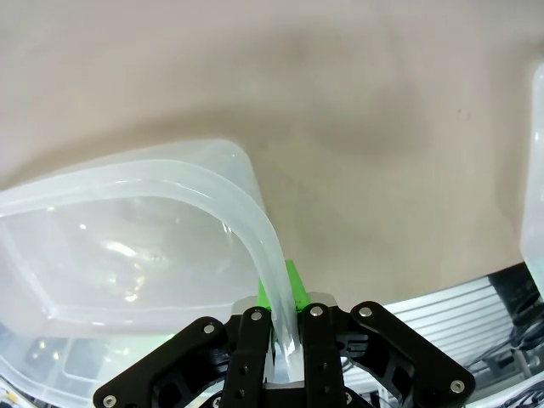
What distance is the surface at (382, 100) from the camera at? Give it in centimeters. Return JSON.
Answer:
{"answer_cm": 15.9}
Quick sanity check: the surface at (280, 113) more than 40 cm out from the camera? Return JSON.
Answer:
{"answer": false}
Could you work out the distance between the surface at (382, 100) and the surface at (162, 311)? Give it in centimeters. Return JSON.
Answer:
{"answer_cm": 23.3}
What's the range from the camera to the surface at (162, 311)? Give it in centimeters. Return JSON.
Answer:
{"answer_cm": 24.6}
